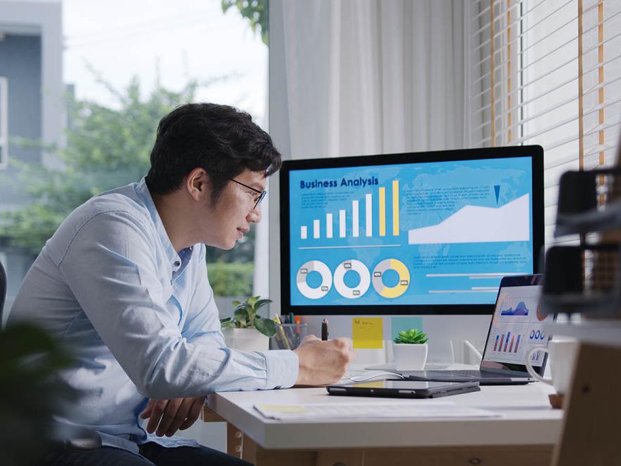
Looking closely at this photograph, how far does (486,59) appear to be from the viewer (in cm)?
279

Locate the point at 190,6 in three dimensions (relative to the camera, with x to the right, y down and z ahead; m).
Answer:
(-0.47, -0.88, 3.23)

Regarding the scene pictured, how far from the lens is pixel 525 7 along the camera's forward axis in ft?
8.47

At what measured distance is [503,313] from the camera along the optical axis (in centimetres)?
186

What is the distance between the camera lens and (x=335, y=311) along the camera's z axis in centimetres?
211

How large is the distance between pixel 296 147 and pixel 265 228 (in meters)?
0.33

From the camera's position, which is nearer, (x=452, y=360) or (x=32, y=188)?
(x=452, y=360)

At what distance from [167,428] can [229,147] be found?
59 centimetres

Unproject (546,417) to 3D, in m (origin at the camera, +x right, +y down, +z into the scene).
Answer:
(0.30, 0.23, 1.04)

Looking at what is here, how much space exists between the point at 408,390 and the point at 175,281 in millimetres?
731

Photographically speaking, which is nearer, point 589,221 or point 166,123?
point 589,221

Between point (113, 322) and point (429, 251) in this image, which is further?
point (429, 251)

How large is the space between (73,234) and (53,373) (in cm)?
125

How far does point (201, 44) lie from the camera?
3.20m

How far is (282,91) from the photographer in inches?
117

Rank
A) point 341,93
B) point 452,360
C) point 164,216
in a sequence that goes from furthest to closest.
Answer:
point 341,93
point 452,360
point 164,216

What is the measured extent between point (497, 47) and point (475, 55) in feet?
0.41

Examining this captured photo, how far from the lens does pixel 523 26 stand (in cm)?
263

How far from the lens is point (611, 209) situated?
1.79 ft

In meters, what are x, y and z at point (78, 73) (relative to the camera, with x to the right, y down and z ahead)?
(-0.87, -0.60, 3.12)

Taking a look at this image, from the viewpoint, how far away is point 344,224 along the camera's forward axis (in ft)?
6.95

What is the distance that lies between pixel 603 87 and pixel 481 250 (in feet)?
1.64

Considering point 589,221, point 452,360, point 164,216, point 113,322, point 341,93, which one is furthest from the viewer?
point 341,93
